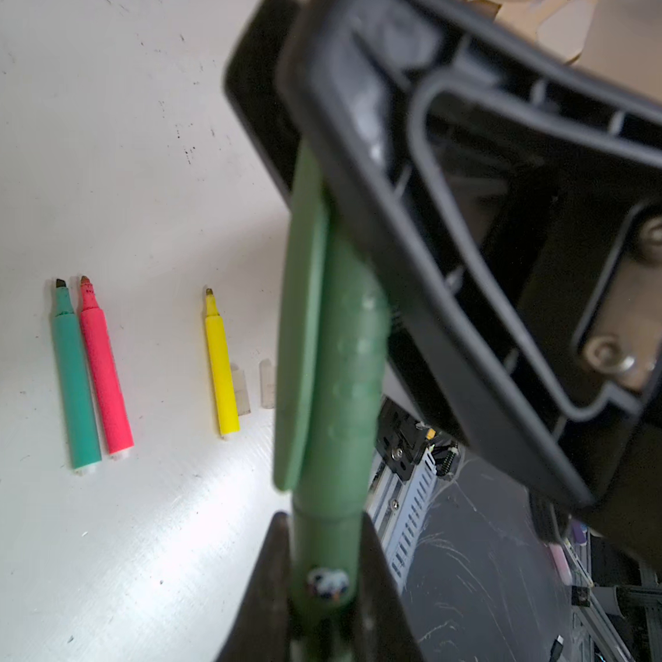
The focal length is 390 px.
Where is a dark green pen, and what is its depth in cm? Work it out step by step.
Pixel: (66, 328)
Endpoints: (60, 279), (87, 471)
Apparent span = √((87 − 60)² + (471 − 279)²) = 194 px
Physical span ≈ 12.0 cm
Depth = focal length × physical span / apparent span = 390 × 12.0 / 194 = 24.1 cm
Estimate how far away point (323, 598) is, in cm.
6.6
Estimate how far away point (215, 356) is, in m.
0.32
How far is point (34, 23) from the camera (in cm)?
32.1
